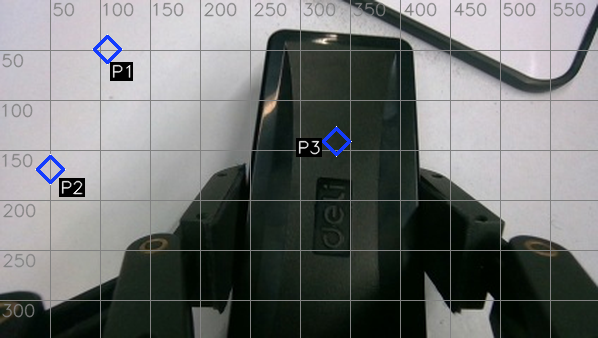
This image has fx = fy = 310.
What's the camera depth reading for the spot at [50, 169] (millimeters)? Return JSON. {"answer_mm": 119}
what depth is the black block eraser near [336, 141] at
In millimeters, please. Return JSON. {"answer_mm": 81}
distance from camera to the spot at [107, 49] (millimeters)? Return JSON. {"answer_mm": 136}
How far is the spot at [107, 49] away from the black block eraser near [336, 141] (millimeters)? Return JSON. {"answer_mm": 120}
